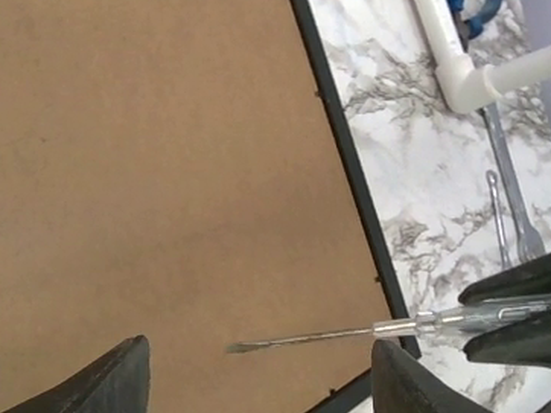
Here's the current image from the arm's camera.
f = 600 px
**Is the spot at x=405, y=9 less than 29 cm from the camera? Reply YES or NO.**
NO

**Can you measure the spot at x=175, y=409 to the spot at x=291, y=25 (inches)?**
approximately 10.9 in

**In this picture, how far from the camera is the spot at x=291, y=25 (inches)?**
approximately 17.3 in

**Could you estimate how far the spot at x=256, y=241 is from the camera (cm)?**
approximately 37.6 cm

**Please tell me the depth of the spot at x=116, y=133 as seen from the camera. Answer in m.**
approximately 0.330 m

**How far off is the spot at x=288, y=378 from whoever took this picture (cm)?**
approximately 36.7 cm

